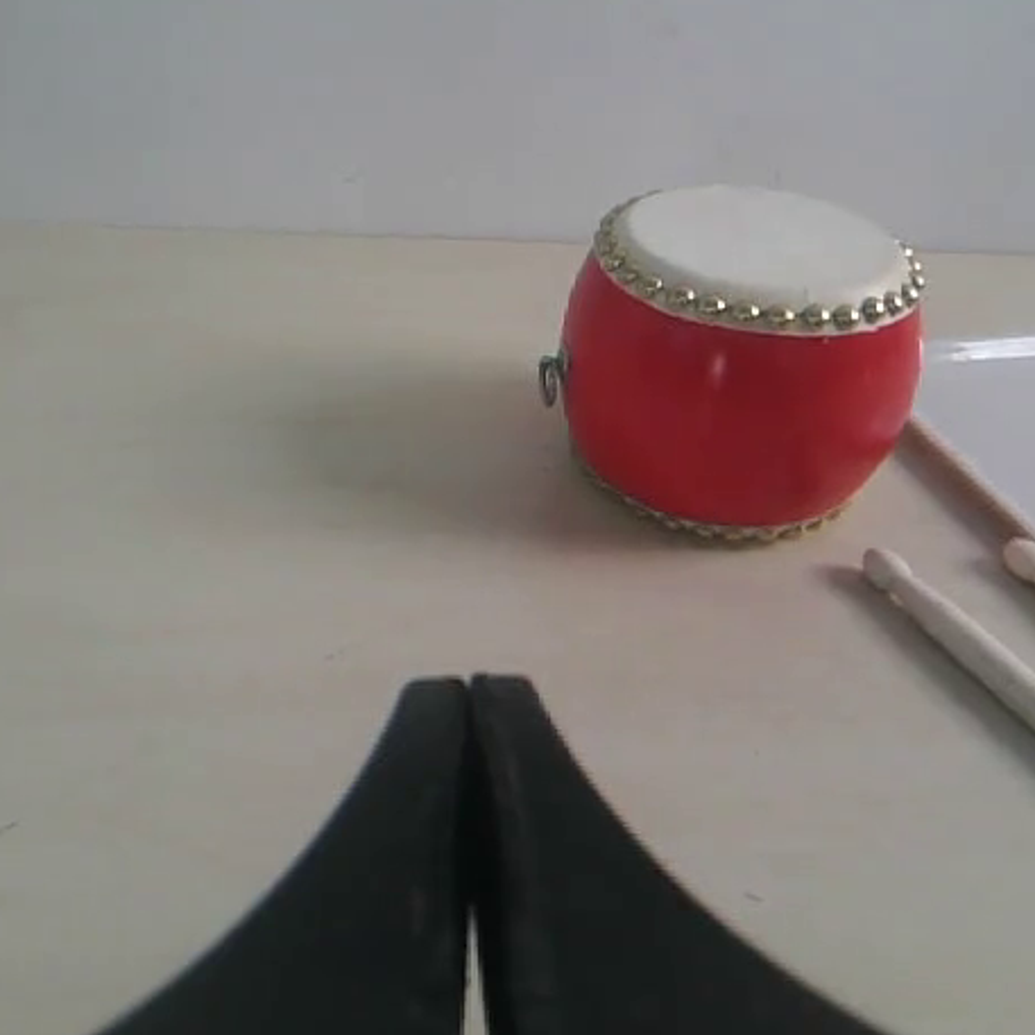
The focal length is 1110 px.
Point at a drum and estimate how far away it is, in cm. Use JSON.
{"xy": [743, 361], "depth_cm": 38.4}
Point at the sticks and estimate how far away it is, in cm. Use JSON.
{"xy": [1027, 694], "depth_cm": 37.3}
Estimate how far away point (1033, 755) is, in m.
0.355
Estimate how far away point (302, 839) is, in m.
0.314
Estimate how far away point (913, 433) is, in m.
0.507
